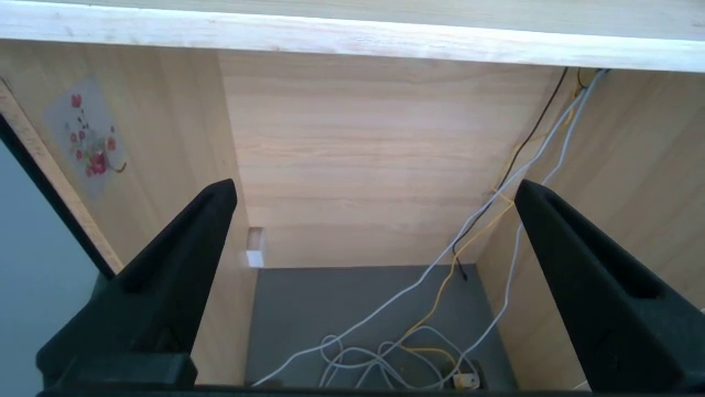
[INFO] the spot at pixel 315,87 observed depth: 27.5 in
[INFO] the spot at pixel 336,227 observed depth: 40.0 in
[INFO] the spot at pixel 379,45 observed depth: 8.3 in
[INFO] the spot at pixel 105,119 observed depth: 12.5 in
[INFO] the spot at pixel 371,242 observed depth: 42.5 in
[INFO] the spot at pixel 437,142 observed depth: 32.6 in
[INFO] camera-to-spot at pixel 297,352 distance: 38.8 in
